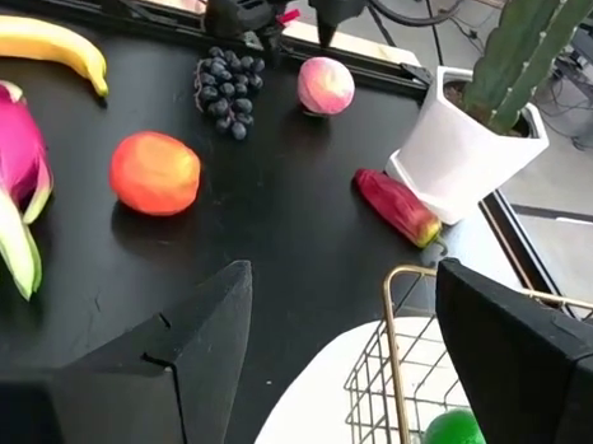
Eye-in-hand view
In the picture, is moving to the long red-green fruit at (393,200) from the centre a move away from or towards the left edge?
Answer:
Away from
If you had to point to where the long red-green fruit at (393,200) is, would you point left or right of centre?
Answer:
Right
